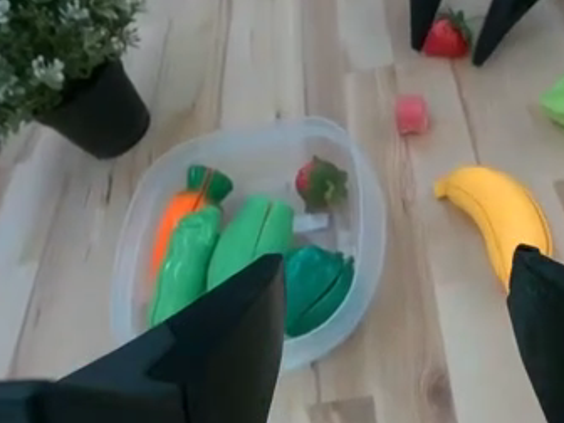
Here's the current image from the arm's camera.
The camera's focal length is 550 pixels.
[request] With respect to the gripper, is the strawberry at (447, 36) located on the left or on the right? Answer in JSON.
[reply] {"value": "right"}
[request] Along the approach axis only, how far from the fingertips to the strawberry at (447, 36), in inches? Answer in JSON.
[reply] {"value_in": 13.4}
